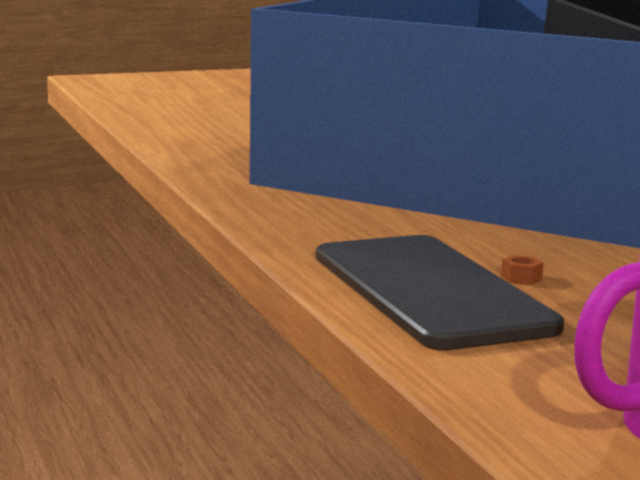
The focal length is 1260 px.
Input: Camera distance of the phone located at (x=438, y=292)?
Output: About 24.9 inches.
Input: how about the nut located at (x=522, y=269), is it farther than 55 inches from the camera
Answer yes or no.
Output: No.
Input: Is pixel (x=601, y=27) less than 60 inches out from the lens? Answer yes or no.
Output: Yes.
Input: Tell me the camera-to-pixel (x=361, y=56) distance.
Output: About 31.7 inches.
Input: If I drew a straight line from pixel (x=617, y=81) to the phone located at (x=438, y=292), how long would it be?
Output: About 7.4 inches.
